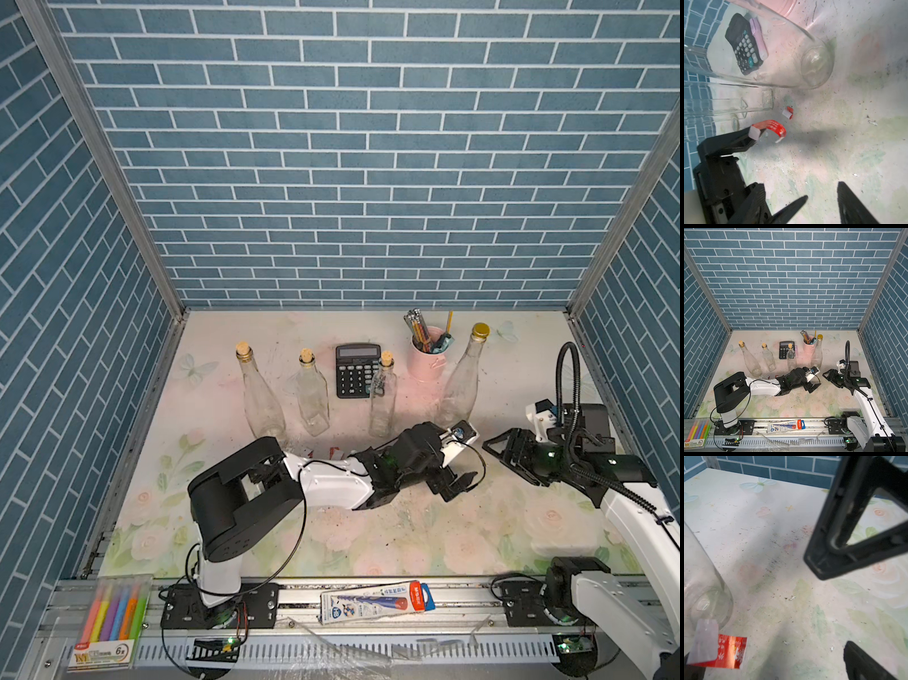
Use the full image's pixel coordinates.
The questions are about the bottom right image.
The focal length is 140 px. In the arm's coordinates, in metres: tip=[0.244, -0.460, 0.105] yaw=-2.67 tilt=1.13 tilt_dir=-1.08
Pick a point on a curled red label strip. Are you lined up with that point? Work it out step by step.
Curled red label strip: pixel (721, 651)
Where the gripper would land if lowered vertically: (778, 659)
Error right in the image: about -0.033 m
Error up in the image: about -0.006 m (measured in the arm's xy plane; from this camera angle, the point appears above the landing spot)
Image right, in the arm's axes = (cos(yaw), sin(yaw)) = (cos(-2.67), sin(-2.67)) = (-0.891, -0.454)
Image up, in the arm's axes = (-sin(yaw), cos(yaw)) = (0.454, -0.891)
Move = error right * image right + error up * image up = -0.033 * (-0.891, -0.454) + (-0.006) * (0.454, -0.891) = (0.027, 0.020) m
Target = tip + move = (0.244, -0.460) + (0.027, 0.020) = (0.271, -0.440) m
Distance to move = sqrt(0.027^2 + 0.020^2) = 0.034 m
Lined up (within 0.02 m)? 0.034 >= 0.02, so no
